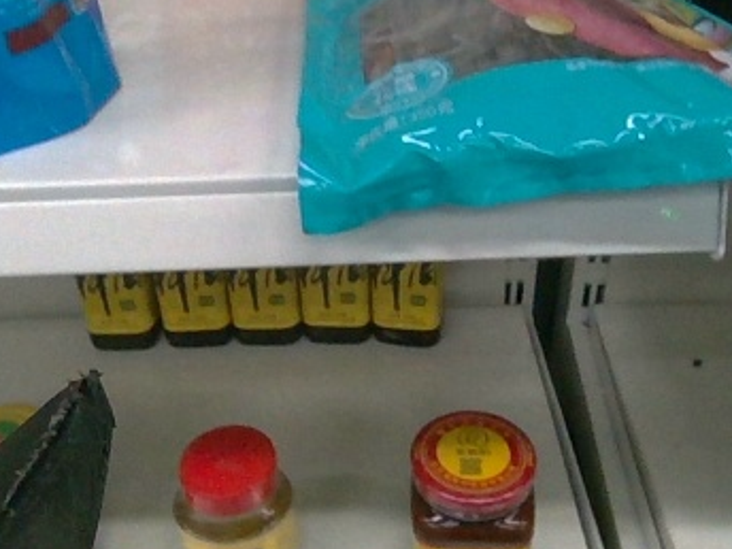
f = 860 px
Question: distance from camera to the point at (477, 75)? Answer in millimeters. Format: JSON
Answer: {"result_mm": 312}

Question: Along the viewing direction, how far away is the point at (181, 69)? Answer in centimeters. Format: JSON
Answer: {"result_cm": 43}

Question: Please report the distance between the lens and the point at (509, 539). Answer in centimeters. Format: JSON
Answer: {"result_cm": 47}

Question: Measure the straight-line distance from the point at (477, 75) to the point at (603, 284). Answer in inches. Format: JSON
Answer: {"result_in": 20}

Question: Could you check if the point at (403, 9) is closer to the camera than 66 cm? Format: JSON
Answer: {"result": true}

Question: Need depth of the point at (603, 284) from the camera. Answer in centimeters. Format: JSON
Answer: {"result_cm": 77}

